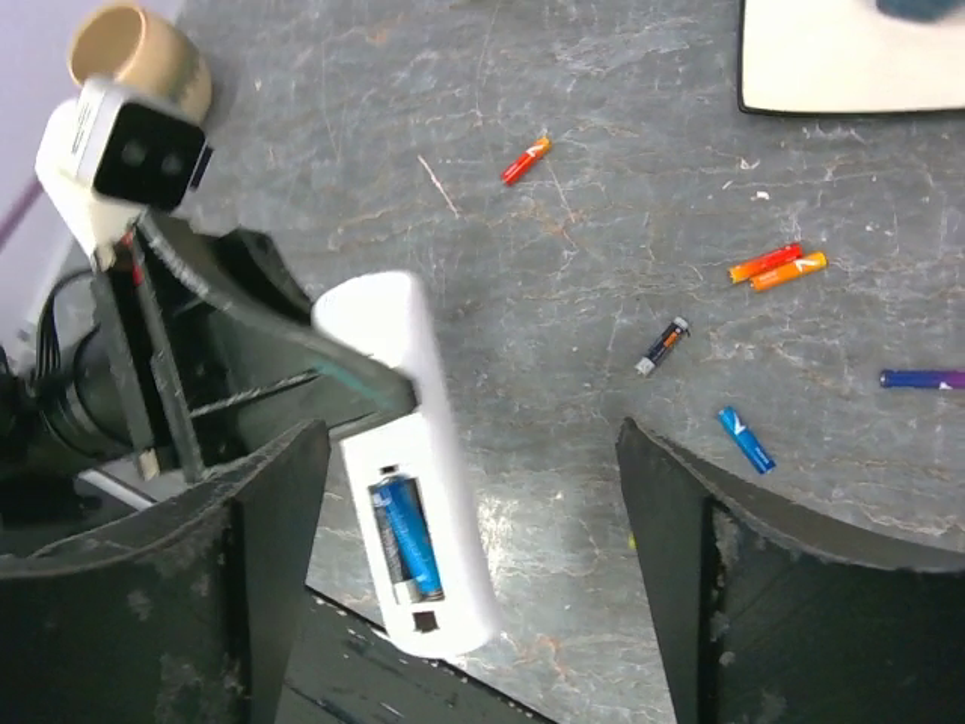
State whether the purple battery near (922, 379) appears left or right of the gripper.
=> right
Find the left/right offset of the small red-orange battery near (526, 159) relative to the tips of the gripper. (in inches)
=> right by 1.6 inches
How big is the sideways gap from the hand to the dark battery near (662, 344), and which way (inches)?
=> right by 4.7 inches
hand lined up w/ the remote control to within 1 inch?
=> no
